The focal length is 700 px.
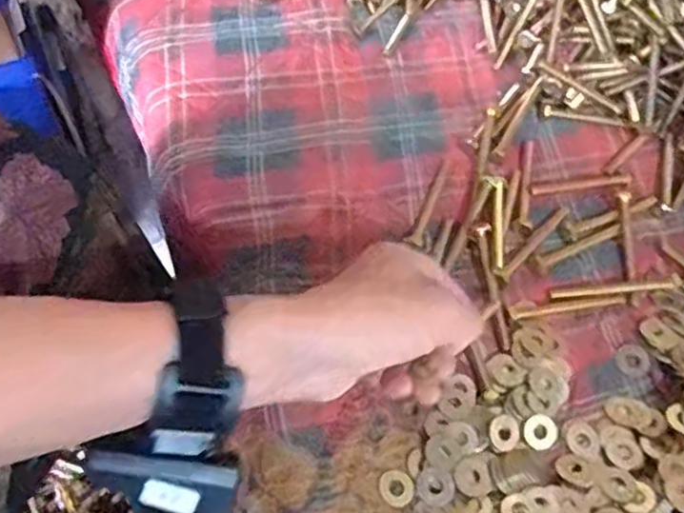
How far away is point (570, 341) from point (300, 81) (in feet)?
0.895

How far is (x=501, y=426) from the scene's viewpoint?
40.6 cm

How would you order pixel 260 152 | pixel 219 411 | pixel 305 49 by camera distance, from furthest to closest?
pixel 305 49
pixel 260 152
pixel 219 411

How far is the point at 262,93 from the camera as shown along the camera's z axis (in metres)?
0.523

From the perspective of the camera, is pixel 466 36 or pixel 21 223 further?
pixel 466 36

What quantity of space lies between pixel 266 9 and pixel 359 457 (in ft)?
1.197

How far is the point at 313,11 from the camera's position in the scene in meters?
0.569

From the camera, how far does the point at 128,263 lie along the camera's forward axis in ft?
1.361

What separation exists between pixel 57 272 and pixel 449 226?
0.833 ft

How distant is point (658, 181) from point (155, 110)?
0.376 metres

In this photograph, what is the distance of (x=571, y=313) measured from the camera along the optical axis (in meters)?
0.460

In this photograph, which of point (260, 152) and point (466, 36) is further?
point (466, 36)

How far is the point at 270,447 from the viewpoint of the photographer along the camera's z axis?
1.280 ft

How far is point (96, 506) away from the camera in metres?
0.729

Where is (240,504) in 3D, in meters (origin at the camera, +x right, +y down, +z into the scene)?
(-0.056, 0.135, 0.387)

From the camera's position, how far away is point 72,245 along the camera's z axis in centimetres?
36.0

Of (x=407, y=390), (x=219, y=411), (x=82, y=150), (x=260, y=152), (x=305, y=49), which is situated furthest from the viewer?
(x=82, y=150)

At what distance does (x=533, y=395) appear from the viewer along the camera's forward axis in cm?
42.0

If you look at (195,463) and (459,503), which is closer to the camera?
(195,463)

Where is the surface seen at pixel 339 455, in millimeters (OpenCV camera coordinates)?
(-2, 111, 397)

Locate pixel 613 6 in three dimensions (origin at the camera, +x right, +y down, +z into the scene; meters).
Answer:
(0.210, -0.195, 0.539)

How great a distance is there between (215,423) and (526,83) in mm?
383

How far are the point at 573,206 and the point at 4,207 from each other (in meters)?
0.371
